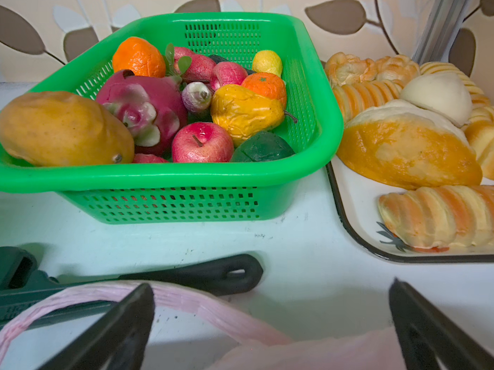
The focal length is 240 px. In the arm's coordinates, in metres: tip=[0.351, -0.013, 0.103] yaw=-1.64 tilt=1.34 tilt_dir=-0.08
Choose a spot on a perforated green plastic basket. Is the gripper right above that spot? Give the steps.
Perforated green plastic basket: pixel (232, 41)
Where the gripper would land: (268, 360)
Error right in the image ≈ -0.065 m
Error up in the image ≈ 0.415 m
Image right, in the arm's axes = (cos(yaw), sin(yaw)) = (cos(-1.64), sin(-1.64)) = (-0.069, -0.998)
Image up, in the arm's axes = (-sin(yaw), cos(yaw)) = (0.998, -0.069)
Move = error right × image right + error up × image up = -0.065 × (-0.069, -0.998) + 0.415 × (0.998, -0.069) = (0.419, 0.036) m
New position = tip + move = (0.351, -0.013) + (0.419, 0.036) = (0.770, 0.023) m
Distance to move = √(0.419² + 0.036²) = 0.421 m
Lined up (within 0.02 m)? 0.421 ≥ 0.02, so no
